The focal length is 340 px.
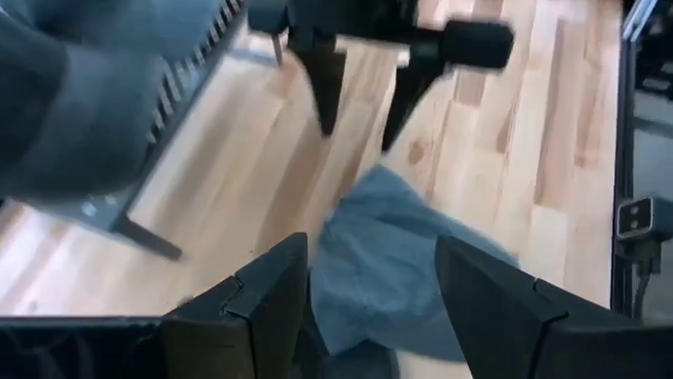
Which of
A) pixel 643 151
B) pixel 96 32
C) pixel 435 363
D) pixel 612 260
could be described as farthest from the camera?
pixel 643 151

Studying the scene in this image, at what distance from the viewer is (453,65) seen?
21.6 cm

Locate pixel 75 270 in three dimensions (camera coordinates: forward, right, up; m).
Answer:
(0.394, -0.308, -0.091)

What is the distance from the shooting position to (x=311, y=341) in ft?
1.168

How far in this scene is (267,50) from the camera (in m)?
0.520

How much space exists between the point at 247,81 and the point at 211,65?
0.167 meters

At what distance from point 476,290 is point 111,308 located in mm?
429

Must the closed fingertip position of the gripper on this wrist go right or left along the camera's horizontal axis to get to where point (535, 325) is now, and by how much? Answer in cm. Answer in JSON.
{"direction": "right", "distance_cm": 2.4}

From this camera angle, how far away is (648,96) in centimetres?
50.3

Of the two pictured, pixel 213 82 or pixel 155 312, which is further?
pixel 213 82

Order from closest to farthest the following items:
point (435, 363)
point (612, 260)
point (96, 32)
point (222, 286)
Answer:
point (222, 286) < point (96, 32) < point (435, 363) < point (612, 260)

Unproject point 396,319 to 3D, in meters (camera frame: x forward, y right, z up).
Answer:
(0.327, 0.056, -0.122)

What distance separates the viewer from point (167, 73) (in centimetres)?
32.5

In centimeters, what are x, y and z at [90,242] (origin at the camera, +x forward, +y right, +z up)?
(40.6, -29.9, -6.0)

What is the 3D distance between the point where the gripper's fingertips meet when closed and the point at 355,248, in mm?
250

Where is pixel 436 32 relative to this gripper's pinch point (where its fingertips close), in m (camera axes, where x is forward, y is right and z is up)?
(0.115, 0.055, 0.125)

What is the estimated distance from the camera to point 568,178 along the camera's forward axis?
442 mm

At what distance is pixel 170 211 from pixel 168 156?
79mm

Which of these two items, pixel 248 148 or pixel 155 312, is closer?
pixel 155 312

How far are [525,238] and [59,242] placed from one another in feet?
1.849

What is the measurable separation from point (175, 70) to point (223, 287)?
12.86 inches

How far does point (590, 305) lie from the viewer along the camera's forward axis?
62mm

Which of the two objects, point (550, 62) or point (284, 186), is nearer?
point (284, 186)

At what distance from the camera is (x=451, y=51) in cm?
21.1

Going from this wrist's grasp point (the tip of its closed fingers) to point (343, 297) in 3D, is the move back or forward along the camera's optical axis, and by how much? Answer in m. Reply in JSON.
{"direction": "forward", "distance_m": 0.219}

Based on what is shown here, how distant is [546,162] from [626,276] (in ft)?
0.526

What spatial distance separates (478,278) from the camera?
0.077m
